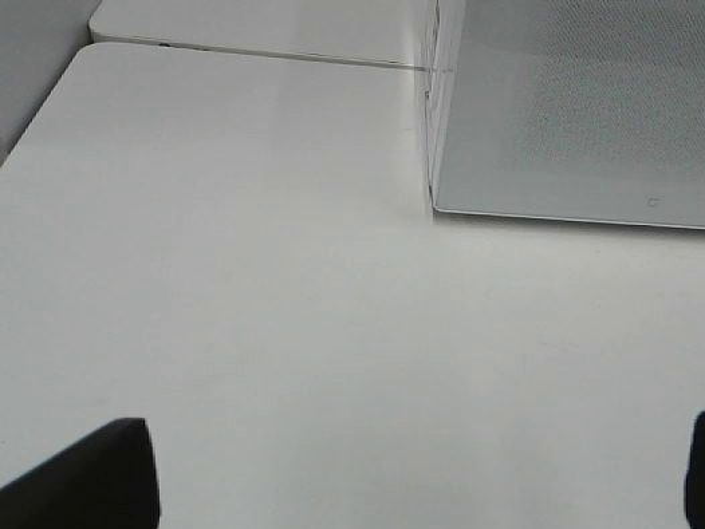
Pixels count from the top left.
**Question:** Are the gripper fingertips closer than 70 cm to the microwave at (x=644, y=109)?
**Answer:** Yes

